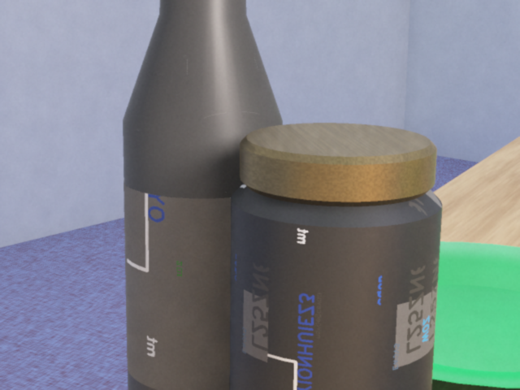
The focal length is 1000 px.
Q1. What's the distance to the jar at pixel (334,259) from the camera position? Measure in meters.
A1. 0.29 m.

Q2. Distance, the jar at pixel (334,259) to the point at (362,159)? Measure in meters.
A2. 0.03 m.

Q3. the point at (9,106) or the point at (225,302) nearer to camera
A3. The point at (225,302).

Q4. Depth-wise, the point at (227,233) or the point at (36,183): which comes first?
A4. The point at (227,233).

Q5. In this picture, how far from the camera is the point at (2,248)? Measure in meters.
A5. 3.05 m.

Q6. Between the point at (362,159) and the point at (67,54), which is at greater depth?
A6. The point at (67,54).

Q7. Kindly provide the distance between the point at (225,302) and the point at (9,106). Measure in meters.
A7. 2.75 m.

Q8. Work out how far the point at (227,233) is from the point at (2,248). Measure in meters.
A8. 2.80 m.

